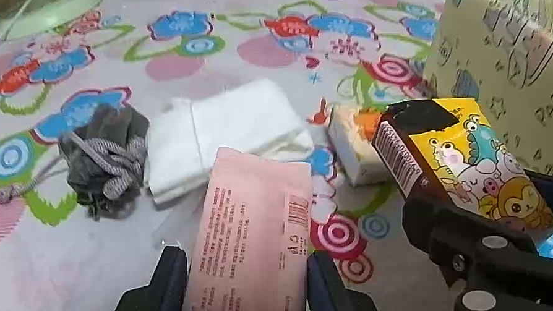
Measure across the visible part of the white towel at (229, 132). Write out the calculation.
True size ≈ 8.2 cm
Opposite edges: (148, 158), (294, 112)
Size in the image = √((294 - 148)² + (158 - 112)²) = 153 px
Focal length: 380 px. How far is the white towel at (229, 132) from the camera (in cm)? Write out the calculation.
Distance = focal length · true size / size in the image = 380 · 8.2 / 153 = 20.4 cm
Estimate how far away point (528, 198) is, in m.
0.11
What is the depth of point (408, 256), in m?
0.18
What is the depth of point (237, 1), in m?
0.45
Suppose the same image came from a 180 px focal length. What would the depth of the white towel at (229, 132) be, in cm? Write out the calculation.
Distance = focal length · true size / size in the image = 180 · 8.2 / 153 = 9.6 cm
